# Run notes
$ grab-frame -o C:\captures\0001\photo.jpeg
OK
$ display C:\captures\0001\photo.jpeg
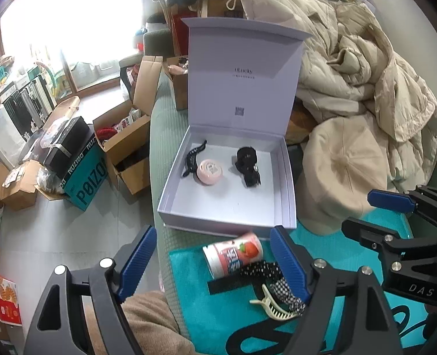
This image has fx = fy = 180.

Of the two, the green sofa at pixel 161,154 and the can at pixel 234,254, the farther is the green sofa.
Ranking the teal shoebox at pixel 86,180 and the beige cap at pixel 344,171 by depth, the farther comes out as the teal shoebox.
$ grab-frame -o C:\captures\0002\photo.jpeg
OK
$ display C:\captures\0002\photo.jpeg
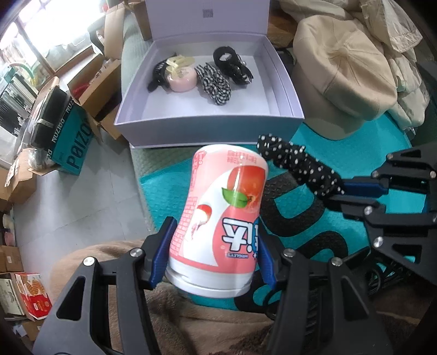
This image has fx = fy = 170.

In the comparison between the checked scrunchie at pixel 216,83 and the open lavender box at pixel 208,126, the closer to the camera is the open lavender box.
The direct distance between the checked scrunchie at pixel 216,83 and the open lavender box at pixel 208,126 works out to 91 mm.
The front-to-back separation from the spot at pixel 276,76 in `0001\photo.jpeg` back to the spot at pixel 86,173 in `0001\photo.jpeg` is 392 mm.
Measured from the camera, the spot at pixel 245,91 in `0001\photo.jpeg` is 330 mm away.
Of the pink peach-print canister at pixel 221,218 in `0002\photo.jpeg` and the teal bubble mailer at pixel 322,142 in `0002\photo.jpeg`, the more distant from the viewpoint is the teal bubble mailer.
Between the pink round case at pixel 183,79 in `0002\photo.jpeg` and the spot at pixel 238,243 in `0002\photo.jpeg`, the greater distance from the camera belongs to the pink round case at pixel 183,79 in `0002\photo.jpeg`.
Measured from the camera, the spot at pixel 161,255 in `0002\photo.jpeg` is 78 mm away.
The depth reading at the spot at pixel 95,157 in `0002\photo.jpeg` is 713 mm.
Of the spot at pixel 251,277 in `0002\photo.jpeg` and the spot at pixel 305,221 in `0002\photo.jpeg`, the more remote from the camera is the spot at pixel 305,221 in `0002\photo.jpeg`.
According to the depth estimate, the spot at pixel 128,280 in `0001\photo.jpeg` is 65 mm from the camera.
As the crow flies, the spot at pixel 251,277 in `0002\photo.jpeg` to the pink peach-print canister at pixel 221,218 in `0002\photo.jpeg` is 38 mm.
